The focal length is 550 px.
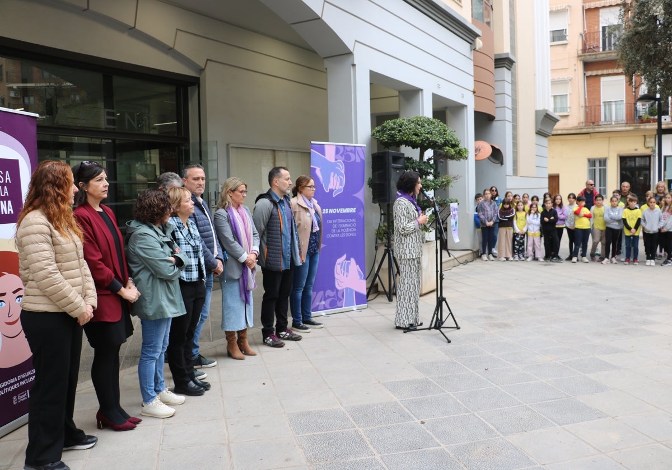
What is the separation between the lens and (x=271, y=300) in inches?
237

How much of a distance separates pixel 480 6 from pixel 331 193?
974 cm

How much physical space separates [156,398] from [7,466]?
1051mm

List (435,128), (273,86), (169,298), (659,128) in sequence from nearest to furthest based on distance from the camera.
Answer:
(169,298), (435,128), (273,86), (659,128)

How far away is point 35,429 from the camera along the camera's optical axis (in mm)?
3273

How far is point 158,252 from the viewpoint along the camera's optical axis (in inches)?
157

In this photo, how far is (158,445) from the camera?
3689 mm

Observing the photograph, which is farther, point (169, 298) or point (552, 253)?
point (552, 253)

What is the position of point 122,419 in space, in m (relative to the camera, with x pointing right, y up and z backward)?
(-1.52, -1.32, -3.93)

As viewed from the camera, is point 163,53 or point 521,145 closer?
point 163,53

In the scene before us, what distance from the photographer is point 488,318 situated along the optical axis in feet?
24.0

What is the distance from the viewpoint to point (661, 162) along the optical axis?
14477mm

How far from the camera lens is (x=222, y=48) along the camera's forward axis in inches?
420

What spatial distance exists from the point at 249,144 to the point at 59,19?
419 cm

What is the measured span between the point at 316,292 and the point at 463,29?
320 inches

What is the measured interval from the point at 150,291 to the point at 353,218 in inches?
166

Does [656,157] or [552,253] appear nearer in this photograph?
[552,253]

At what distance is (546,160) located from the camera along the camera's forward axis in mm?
19891

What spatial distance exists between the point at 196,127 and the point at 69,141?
246 cm

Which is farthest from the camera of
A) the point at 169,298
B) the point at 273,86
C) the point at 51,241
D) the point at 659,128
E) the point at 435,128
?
the point at 659,128

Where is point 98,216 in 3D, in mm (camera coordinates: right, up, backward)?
(-1610, 127, -3732)

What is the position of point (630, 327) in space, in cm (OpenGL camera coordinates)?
(361, -113, -672)

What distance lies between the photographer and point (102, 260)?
12.1 feet
